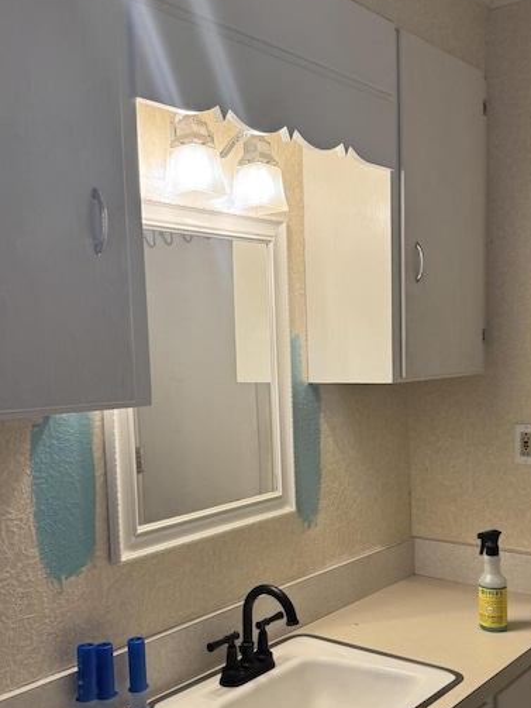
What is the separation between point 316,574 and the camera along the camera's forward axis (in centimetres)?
218

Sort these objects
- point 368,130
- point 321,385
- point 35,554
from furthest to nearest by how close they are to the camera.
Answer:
point 321,385 → point 368,130 → point 35,554

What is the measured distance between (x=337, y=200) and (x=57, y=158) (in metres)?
0.99

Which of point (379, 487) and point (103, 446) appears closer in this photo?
point (103, 446)

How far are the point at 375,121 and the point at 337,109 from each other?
0.14m

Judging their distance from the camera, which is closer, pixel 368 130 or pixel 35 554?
pixel 35 554

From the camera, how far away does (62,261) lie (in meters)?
1.27

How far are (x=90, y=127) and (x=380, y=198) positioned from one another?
896 mm

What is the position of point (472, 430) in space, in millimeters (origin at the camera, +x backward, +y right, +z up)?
(-2479, 616, -228)

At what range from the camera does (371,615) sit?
86.2 inches

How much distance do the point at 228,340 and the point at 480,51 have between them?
116 centimetres

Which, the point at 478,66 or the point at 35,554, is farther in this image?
the point at 478,66

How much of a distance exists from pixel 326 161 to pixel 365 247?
0.25m

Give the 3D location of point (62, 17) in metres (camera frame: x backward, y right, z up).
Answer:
(-1.29, -0.29, 0.48)

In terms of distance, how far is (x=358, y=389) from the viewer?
7.78 ft

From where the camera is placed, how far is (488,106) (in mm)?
2453

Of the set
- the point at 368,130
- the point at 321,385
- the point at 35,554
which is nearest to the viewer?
the point at 35,554

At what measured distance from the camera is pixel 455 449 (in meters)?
2.51

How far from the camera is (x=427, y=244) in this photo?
7.01 feet

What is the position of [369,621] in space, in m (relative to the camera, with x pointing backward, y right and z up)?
(-2.14, 0.27, -0.69)

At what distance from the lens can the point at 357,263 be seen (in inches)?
82.7

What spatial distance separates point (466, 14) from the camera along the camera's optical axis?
238cm

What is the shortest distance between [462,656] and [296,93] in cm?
128
